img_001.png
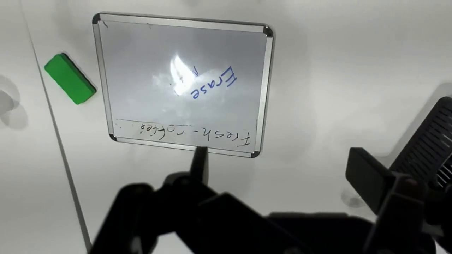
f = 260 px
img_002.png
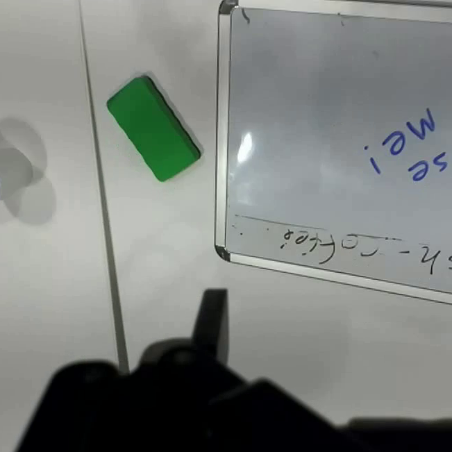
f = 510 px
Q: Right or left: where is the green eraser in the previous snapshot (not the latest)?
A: left
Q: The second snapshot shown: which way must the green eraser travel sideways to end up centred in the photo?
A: right
